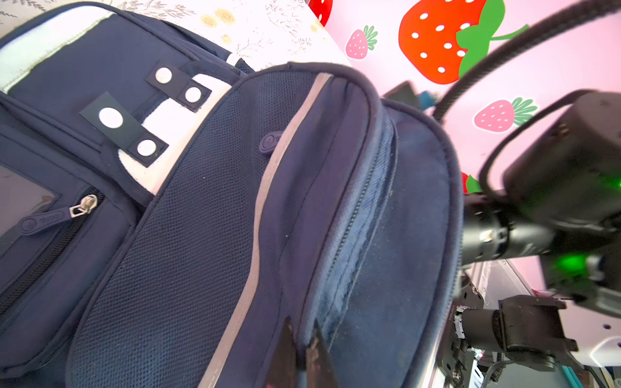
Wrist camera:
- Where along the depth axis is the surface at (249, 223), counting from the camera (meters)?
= 0.150
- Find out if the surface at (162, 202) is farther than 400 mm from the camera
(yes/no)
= no
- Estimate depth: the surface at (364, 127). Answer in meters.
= 0.089
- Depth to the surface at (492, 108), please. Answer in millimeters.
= 471
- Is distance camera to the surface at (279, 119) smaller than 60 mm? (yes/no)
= no
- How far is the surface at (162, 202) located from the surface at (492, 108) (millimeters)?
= 635
